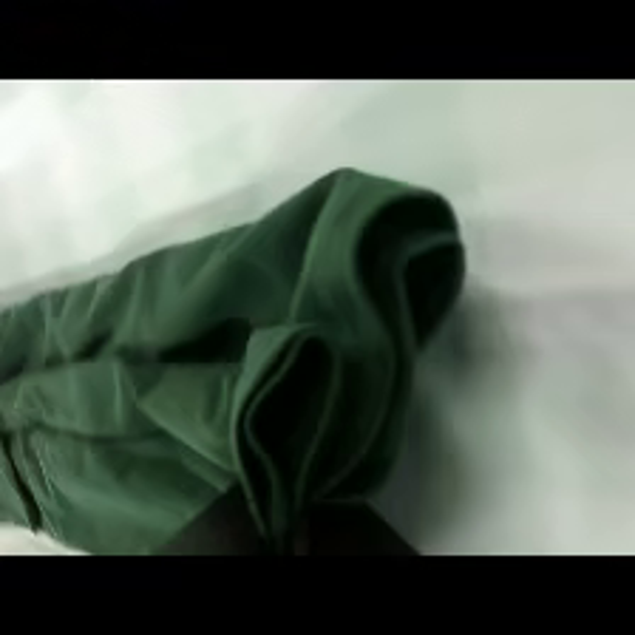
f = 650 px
[INFO] the spot at (531,344) vs the spot at (296,140) nearer: The spot at (531,344).
[INFO] camera range to the spot at (571,372): 15.2cm.
[INFO] depth reading for the spot at (591,426): 15.2cm.
[INFO] sensor-to-spot at (163,145) distance: 24.4cm.
